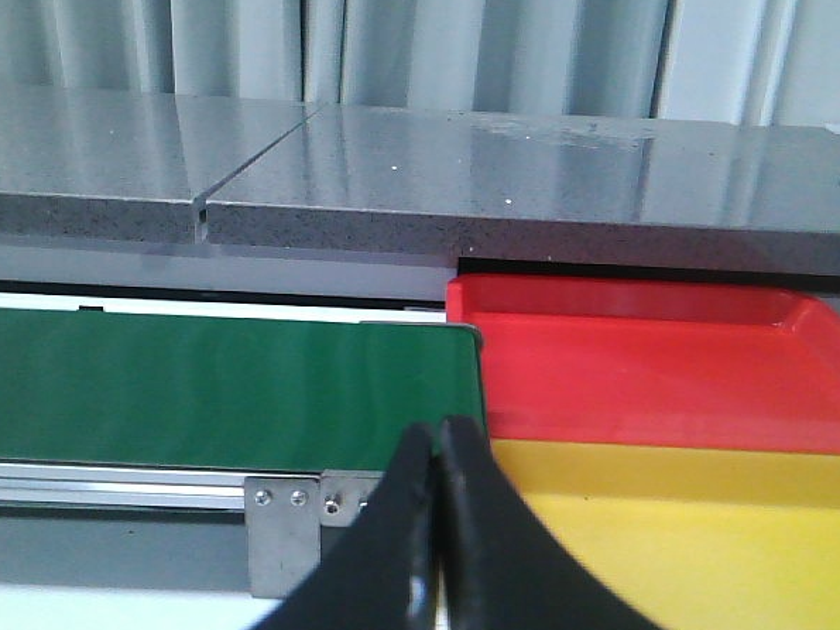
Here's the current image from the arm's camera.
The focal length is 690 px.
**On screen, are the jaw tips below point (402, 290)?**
yes

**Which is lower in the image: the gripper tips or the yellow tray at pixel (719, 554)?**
the yellow tray at pixel (719, 554)

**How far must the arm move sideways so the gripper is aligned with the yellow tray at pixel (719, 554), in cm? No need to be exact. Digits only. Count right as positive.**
14

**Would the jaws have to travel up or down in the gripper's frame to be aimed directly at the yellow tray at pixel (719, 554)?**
down

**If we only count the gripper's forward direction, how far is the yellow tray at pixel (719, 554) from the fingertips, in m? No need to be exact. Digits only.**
0.19

